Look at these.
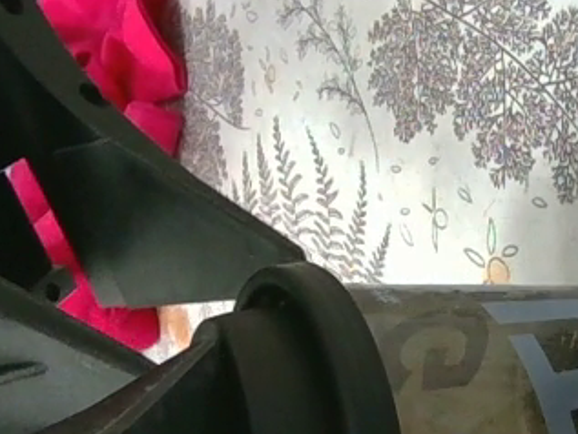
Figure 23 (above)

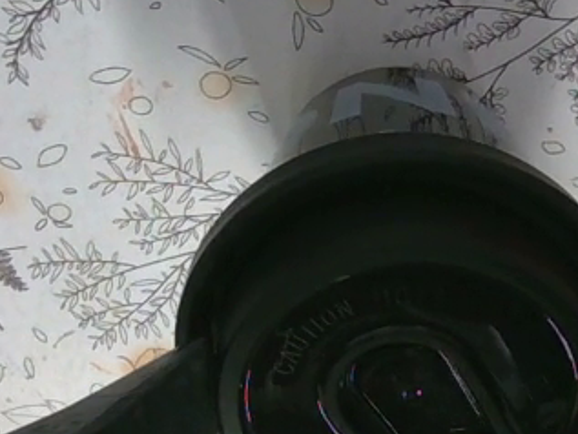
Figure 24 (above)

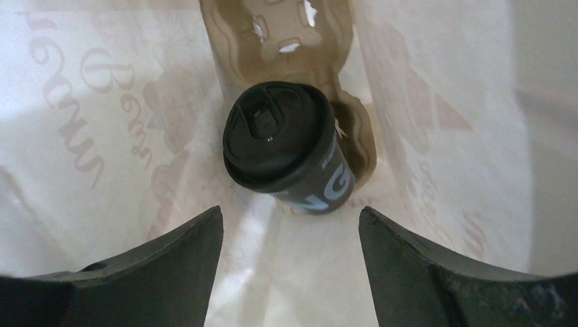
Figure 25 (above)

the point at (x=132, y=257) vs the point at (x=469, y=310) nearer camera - the point at (x=469, y=310)
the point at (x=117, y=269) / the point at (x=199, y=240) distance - 2.9 centimeters
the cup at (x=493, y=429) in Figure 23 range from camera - 13.4 centimeters
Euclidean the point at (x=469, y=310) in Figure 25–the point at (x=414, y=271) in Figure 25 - 1.5 centimeters
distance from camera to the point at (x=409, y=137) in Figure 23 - 27.5 centimeters
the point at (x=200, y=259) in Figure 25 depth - 9.3 centimeters
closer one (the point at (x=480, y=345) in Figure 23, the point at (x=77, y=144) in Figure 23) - the point at (x=480, y=345) in Figure 23
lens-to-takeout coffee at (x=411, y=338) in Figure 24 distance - 13.4 centimeters
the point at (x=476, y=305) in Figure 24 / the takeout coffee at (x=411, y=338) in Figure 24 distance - 1.3 centimeters
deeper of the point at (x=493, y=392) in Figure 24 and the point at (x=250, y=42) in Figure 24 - the point at (x=250, y=42) in Figure 24
